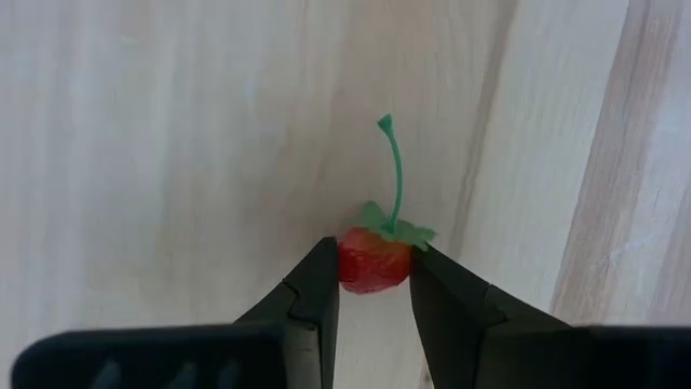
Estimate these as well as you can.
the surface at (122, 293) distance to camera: 106 mm
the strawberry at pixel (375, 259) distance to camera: 95 mm
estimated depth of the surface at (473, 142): 116 mm
